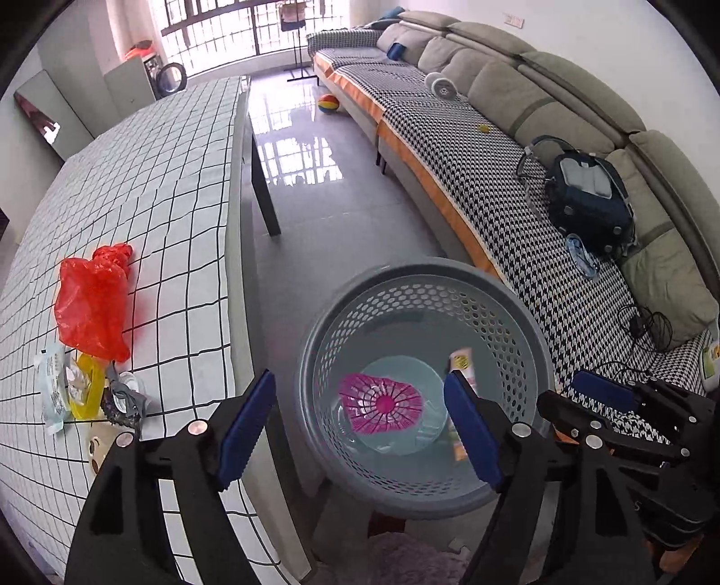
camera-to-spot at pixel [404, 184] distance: 116.4 cm
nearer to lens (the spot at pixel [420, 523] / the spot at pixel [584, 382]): the spot at pixel [584, 382]
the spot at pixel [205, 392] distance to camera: 19.5 cm
